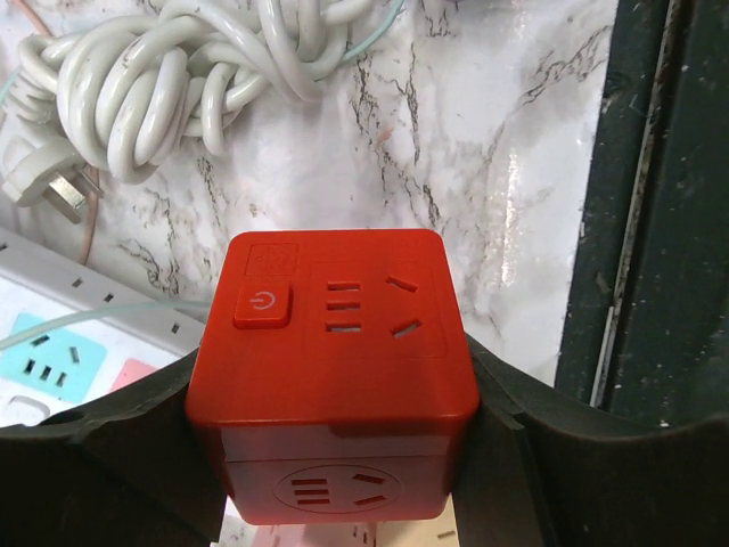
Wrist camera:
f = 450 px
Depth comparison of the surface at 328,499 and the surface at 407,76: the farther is the surface at 407,76.
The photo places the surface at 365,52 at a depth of 0.184 meters.
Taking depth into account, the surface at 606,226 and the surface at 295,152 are 0.148 meters apart.
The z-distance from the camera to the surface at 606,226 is 0.208 meters.
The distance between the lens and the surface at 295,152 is 0.197 meters.
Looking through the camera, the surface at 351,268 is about 0.113 meters away.
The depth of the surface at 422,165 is 0.197 meters.
